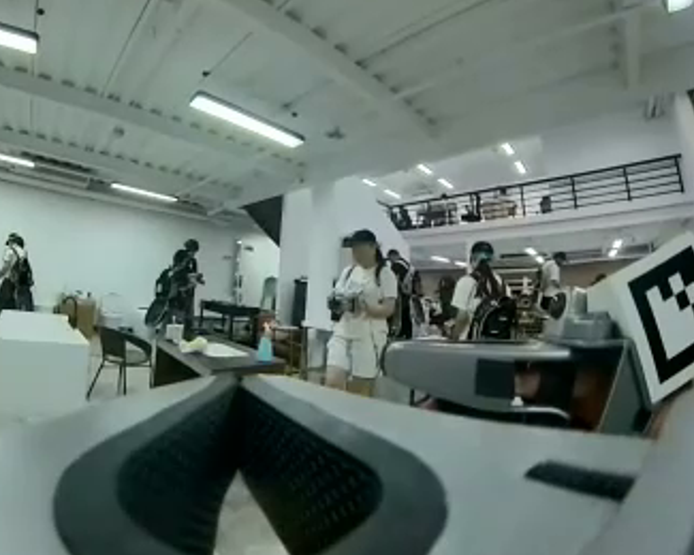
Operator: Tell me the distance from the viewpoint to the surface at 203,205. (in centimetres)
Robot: approximately 477.4 centimetres
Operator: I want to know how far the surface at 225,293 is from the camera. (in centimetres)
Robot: approximately 497.0 centimetres
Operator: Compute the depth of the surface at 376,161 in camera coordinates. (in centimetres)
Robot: approximately 377.6 centimetres
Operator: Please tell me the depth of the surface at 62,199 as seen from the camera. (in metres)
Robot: approximately 3.447 metres
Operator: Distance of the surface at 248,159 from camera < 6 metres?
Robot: yep
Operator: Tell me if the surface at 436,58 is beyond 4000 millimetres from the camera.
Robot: nope
